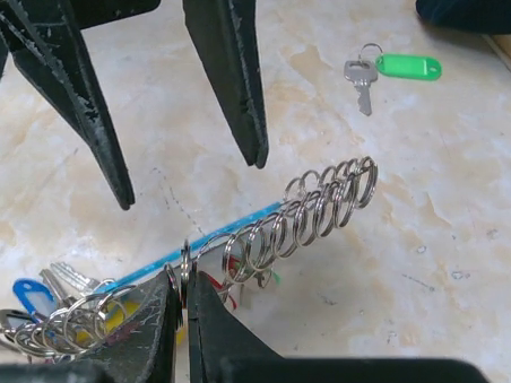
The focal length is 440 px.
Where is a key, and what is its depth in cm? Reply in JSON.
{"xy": [361, 72], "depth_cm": 33.5}
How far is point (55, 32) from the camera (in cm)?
11.3
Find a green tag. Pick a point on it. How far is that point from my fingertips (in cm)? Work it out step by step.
Where the fingertips would meet: pixel (187, 283), depth ≈ 14.9 cm
Green tag: pixel (396, 66), depth ≈ 33.5 cm
Forward = object depth - fingertip depth = 33.5 - 14.9 = 18.6 cm
Right of the fingertips ≈ 15.4 cm
Down from the fingertips ≈ -14.0 cm
Straight-line distance = √(forward² + right² + down²) = √(18.6² + 15.4² + (-14.0)²) = 27.9 cm
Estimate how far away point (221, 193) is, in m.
0.291
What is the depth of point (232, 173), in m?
0.298
